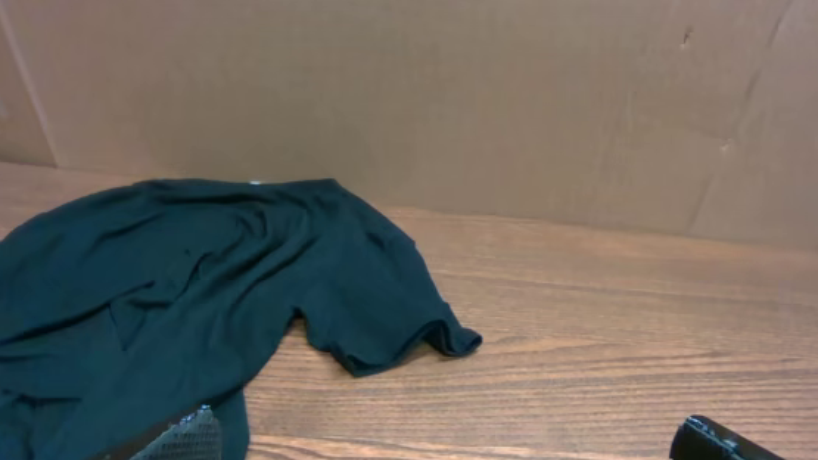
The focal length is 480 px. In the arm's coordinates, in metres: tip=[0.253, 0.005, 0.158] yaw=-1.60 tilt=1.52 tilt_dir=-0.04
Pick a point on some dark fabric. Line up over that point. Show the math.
Dark fabric: pixel (145, 289)
Where the gripper would land: below the picture
Gap right in the picture ≈ -0.217 m
Gap up in the picture ≈ 0.245 m
Picture right, in the arm's axes = (cos(yaw), sin(yaw)) = (cos(-1.60), sin(-1.60)) = (-0.029, -1.000)
Picture up, in the arm's axes = (-sin(yaw), cos(yaw)) = (1.000, -0.029)
Move = gap right × picture right + gap up × picture up = -0.217 × (-0.029, -1.000) + 0.245 × (1.000, -0.029) = (0.251, 0.210) m
New position = tip + move = (0.253, 0.005) + (0.251, 0.210) = (0.504, 0.215) m
Distance to move = √(0.251² + 0.210²) = 0.327 m
Lined up before moving (within 0.02 m)? 0.327 ≥ 0.02, so no
